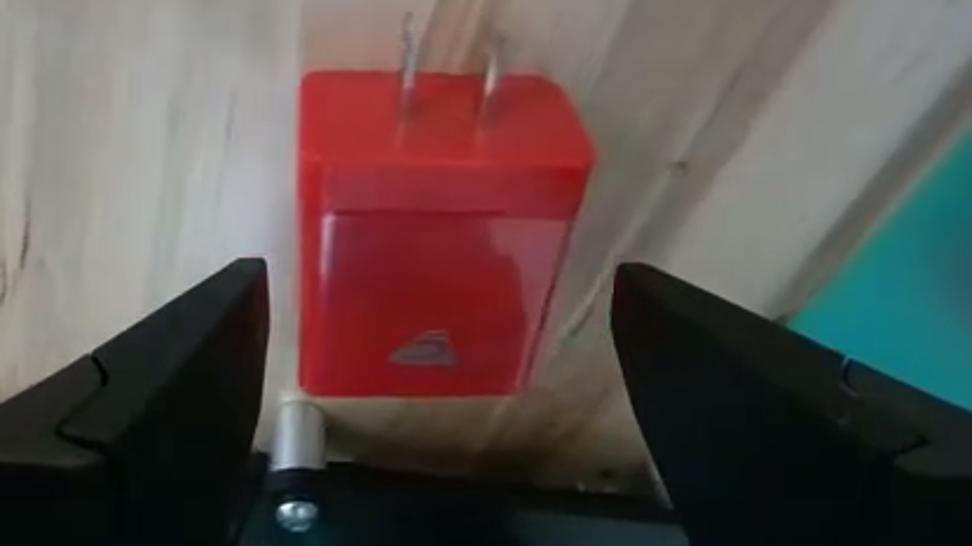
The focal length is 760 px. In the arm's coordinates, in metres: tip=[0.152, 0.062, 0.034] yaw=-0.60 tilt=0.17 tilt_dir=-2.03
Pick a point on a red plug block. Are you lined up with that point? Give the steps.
Red plug block: at (441, 172)
Going straight down, the gripper lands at: (435, 241)
Offset right in the image ≈ 0.000 m
Offset up in the image ≈ 0.014 m
Image right, in the arm's axes = (cos(yaw), sin(yaw)) = (cos(-0.60), sin(-0.60)) = (0.825, -0.565)
Image up, in the arm's axes = (-sin(yaw), cos(yaw)) = (0.565, 0.825)
Move = offset right × image right + offset up × image up = 0.000 × (0.825, -0.565) + 0.014 × (0.565, 0.825) = (0.008, 0.012) m
Goal = tip + move = (0.152, 0.062) + (0.008, 0.012) = (0.160, 0.074) m
Distance to move = √(0.008² + 0.012²) = 0.014 m
Lined up (within 0.02 m)? 0.014 < 0.02, so yes
